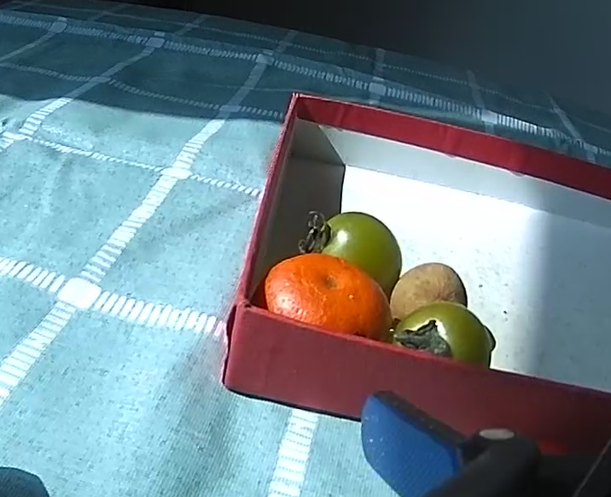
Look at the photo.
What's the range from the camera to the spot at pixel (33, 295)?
21.0 cm, roughly.
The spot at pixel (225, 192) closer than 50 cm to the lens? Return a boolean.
True
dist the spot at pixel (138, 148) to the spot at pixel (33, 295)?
That's roughly 13.1 cm.
